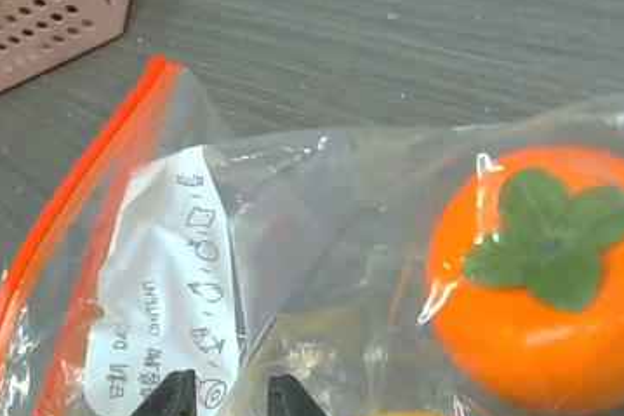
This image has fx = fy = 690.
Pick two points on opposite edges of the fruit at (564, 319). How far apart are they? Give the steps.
True span ≈ 8.2 cm
Edge pixels: (564, 147), (564, 413)
Apparent span = 413 - 147 = 266 px
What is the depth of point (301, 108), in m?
0.364
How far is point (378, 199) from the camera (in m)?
0.299
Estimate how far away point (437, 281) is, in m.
0.220
